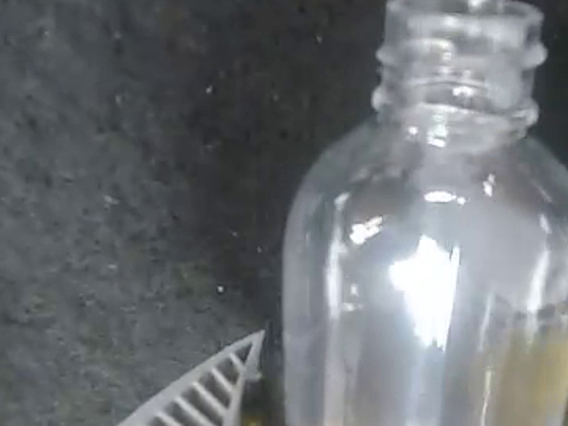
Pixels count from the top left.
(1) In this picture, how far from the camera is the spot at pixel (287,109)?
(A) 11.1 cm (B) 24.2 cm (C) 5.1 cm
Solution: A
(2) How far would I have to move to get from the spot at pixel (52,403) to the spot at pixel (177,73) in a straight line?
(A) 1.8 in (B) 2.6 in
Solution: B
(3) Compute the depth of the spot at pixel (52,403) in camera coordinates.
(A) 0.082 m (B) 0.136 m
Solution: B
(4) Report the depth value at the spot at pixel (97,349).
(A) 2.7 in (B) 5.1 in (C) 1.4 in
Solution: B
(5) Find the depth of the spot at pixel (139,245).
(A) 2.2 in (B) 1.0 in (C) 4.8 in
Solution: C
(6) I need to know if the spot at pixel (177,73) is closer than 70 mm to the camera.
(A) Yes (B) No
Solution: B
